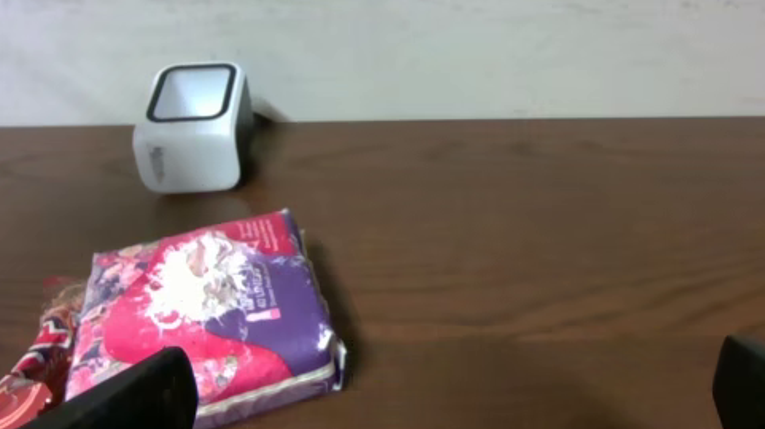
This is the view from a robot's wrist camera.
Pushing the small white box at pixel (193, 132) to the pink-and-purple packet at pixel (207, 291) moves it, in depth from the camera, closer
The pink-and-purple packet is the target; the vertical direction the small white box at pixel (193, 132) needs to travel in the image is down.
To line the small white box at pixel (193, 132) up with the gripper, the robot's other arm would have to move it in this image to the right.
To avoid the pink-and-purple packet, the gripper should sidestep right.
